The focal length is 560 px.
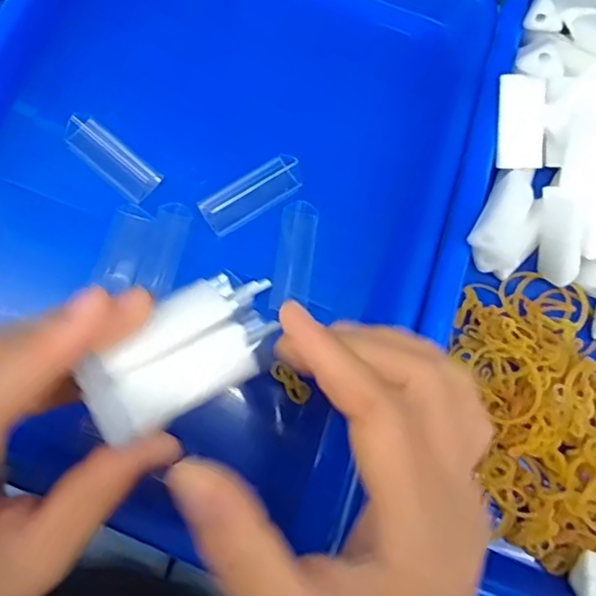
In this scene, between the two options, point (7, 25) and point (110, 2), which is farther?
point (110, 2)

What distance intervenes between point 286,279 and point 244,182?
0.181ft

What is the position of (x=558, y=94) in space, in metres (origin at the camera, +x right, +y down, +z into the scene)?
(0.127, -0.102, 0.291)

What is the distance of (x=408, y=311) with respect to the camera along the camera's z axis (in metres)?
0.28

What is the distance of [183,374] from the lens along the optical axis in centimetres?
18.8

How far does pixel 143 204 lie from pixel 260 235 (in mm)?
63

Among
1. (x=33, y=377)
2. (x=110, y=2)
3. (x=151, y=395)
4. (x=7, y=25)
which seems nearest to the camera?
(x=33, y=377)

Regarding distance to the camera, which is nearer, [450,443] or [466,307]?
[450,443]

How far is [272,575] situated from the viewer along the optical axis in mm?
172

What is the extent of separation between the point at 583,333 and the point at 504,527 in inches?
3.92

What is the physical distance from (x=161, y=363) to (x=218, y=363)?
0.02 m

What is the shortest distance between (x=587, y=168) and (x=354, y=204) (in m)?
0.11

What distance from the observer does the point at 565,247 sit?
0.30 meters

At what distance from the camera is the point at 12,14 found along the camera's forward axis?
261 millimetres

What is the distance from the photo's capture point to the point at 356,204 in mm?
297

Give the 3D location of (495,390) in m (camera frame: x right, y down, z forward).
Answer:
(0.088, 0.040, 0.285)

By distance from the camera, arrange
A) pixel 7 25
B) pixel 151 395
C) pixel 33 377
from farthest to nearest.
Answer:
pixel 7 25, pixel 151 395, pixel 33 377

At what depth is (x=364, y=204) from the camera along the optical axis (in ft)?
0.97

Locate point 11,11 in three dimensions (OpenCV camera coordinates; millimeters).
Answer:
(-150, -150, 261)

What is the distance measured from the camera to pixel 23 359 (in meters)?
0.14

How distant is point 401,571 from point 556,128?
0.22 m

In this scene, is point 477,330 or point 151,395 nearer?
point 151,395

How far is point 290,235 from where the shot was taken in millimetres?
293
